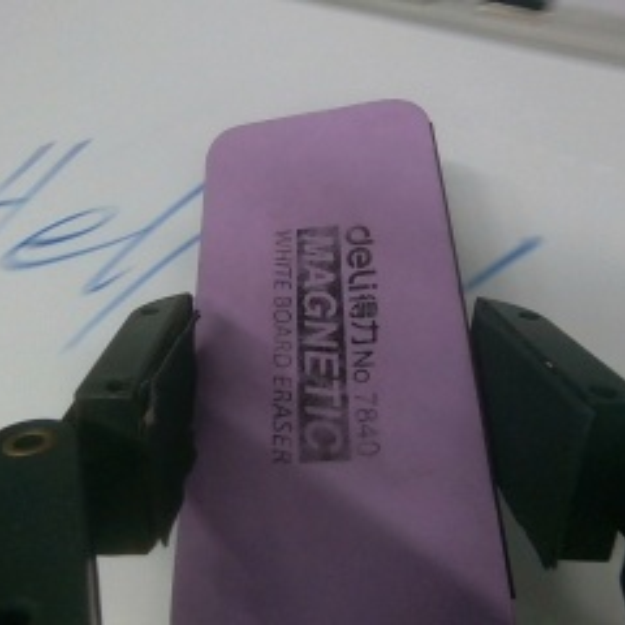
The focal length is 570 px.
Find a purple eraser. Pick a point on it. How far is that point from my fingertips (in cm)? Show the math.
Where the fingertips would meet: pixel (319, 355), depth: about 11.2 cm
Purple eraser: pixel (339, 532), depth: about 7.7 cm
Forward = object depth - fingertip depth = 7.7 - 11.2 = -3.5 cm
Right of the fingertips: about 0.0 cm
Down from the fingertips: about 2.1 cm
Distance = sqrt(forward^2 + right^2 + down^2) = sqrt((-3.5)^2 + 0.0^2 + 2.1^2) = 4.1 cm
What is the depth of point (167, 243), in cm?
15.7
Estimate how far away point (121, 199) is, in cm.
16.8
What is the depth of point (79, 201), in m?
0.171
